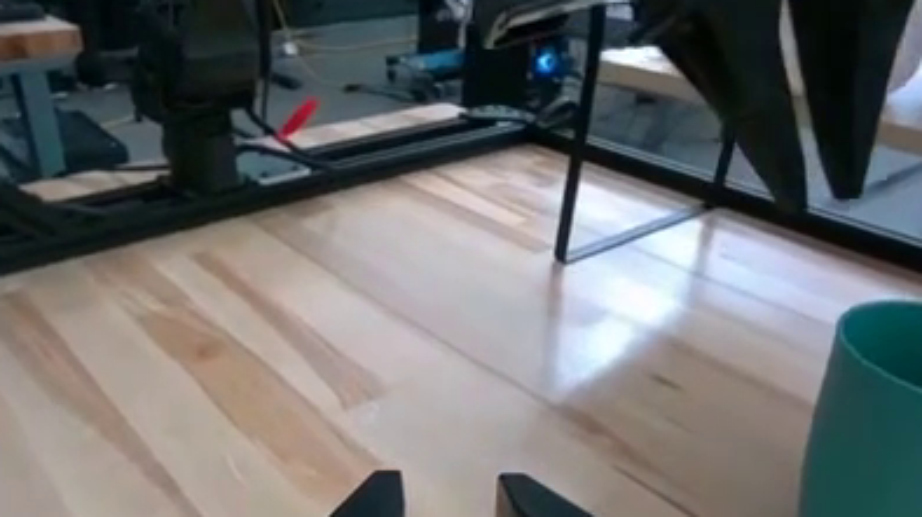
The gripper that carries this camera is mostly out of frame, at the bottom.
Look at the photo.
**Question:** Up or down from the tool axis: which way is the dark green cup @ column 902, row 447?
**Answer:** down

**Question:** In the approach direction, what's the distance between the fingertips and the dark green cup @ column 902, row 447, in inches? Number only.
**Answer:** 5.6

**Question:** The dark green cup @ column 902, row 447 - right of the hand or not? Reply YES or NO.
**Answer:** YES

